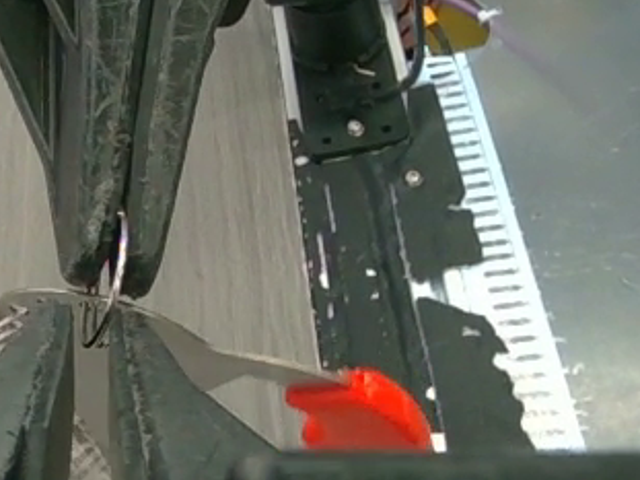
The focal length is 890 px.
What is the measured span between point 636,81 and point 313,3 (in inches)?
8.39

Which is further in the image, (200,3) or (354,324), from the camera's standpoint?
(354,324)

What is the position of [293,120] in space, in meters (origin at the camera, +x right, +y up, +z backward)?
(-0.021, 0.086, -0.652)

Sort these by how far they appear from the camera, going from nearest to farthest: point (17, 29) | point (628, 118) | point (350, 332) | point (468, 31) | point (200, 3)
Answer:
point (200, 3) < point (17, 29) < point (350, 332) < point (628, 118) < point (468, 31)

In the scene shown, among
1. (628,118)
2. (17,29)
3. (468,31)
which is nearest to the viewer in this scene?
(17,29)

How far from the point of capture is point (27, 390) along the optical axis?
99mm

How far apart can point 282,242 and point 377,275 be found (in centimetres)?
6.5

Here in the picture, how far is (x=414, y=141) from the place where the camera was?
0.63 metres

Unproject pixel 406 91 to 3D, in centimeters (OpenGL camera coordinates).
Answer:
(5.6, 10.3, -64.7)

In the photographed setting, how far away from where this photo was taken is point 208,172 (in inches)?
25.07

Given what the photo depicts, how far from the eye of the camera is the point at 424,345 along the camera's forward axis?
0.55 meters

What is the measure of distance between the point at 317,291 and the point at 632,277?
176 millimetres

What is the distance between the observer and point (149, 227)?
0.467 ft

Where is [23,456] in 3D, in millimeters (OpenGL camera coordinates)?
(-27, -20, -79)

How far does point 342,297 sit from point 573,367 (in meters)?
0.13

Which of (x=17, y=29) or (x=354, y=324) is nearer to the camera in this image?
(x=17, y=29)

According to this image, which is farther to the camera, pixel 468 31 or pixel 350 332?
pixel 468 31

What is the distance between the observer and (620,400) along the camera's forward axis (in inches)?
20.50

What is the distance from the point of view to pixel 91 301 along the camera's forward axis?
14.4cm

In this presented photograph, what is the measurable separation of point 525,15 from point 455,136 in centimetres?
11.6

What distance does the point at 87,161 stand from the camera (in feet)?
0.45

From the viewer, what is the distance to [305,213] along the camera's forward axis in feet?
2.00

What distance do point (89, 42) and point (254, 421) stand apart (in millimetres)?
423
